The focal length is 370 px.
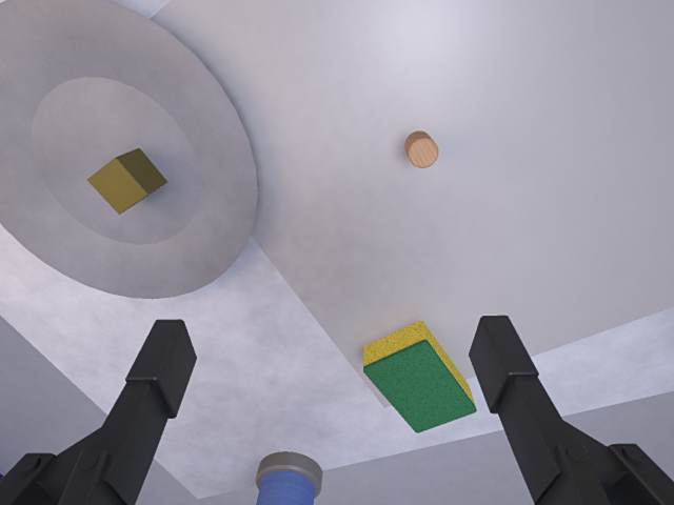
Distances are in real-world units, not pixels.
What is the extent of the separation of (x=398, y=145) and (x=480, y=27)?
0.095 m

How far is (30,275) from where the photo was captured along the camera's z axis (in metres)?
0.382

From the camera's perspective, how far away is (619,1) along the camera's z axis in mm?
242

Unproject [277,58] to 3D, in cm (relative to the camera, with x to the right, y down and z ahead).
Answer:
(-4.4, -14.4, 27.2)

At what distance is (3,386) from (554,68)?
6.927 feet

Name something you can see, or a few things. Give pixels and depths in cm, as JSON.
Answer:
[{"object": "cylinder", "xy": [421, 149], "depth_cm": 26.3}, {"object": "sponge", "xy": [418, 378], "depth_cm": 36.4}, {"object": "cube", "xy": [127, 180], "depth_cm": 28.4}, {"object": "plate", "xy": [99, 112], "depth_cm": 29.4}]

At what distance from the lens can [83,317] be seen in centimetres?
40.5

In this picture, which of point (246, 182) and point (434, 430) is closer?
point (246, 182)

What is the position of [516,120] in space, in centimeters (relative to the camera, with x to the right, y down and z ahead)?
(13.7, -10.1, 28.0)

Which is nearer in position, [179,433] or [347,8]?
[347,8]

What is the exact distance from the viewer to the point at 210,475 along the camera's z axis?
53.0cm

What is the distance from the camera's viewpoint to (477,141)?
28.9 centimetres

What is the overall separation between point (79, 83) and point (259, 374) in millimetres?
327

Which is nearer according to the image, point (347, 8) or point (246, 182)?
point (347, 8)

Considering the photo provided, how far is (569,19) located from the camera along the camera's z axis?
0.249m

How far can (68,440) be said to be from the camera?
167.4 centimetres

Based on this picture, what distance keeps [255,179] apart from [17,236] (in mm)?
236

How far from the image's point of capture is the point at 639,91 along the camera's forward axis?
0.266 meters
